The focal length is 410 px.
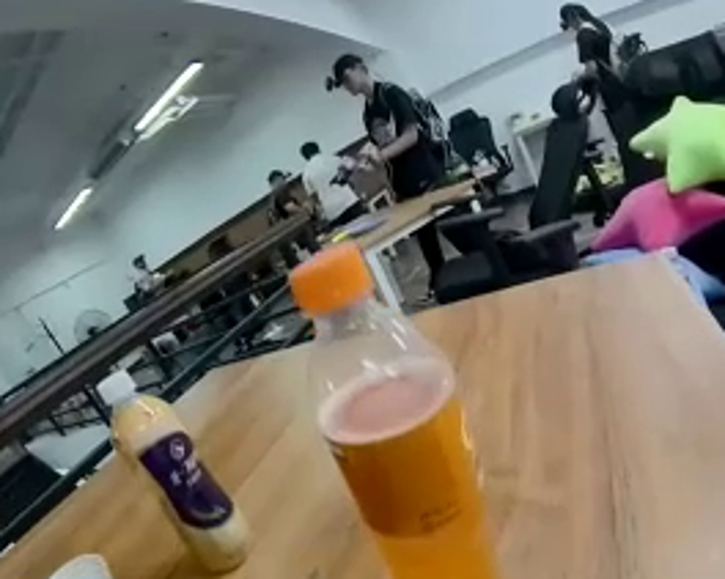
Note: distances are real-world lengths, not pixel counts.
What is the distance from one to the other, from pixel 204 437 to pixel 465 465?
61.8 centimetres

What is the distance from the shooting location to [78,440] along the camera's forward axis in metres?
4.08

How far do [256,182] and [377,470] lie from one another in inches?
243.01

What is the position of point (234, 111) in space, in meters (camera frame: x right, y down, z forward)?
(-1.605, -2.539, 5.667)

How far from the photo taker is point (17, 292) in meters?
4.85

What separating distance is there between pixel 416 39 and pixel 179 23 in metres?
3.76

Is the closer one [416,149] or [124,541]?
[124,541]

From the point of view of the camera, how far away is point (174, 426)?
31.6 centimetres

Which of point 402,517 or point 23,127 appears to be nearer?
point 402,517

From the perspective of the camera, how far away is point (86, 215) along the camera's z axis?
5.50 metres

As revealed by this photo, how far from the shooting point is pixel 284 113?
5.63 m

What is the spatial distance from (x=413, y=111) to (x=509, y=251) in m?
1.41

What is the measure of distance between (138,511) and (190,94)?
19.241ft

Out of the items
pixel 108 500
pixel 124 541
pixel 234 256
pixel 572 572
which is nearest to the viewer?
pixel 572 572

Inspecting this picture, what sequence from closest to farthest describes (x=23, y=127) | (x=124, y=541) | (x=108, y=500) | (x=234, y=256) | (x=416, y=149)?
(x=124, y=541) → (x=108, y=500) → (x=234, y=256) → (x=416, y=149) → (x=23, y=127)

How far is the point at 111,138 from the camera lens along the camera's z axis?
16.475 feet

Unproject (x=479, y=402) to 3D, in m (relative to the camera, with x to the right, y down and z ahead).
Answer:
(0.135, 0.120, 0.477)

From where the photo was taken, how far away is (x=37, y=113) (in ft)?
11.89

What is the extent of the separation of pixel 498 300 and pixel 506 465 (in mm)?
411

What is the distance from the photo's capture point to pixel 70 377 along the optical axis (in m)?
0.81

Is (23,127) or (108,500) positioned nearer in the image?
(108,500)

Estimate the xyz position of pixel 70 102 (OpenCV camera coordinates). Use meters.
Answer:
(-3.020, -2.325, 3.922)

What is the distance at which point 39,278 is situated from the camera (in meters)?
5.04
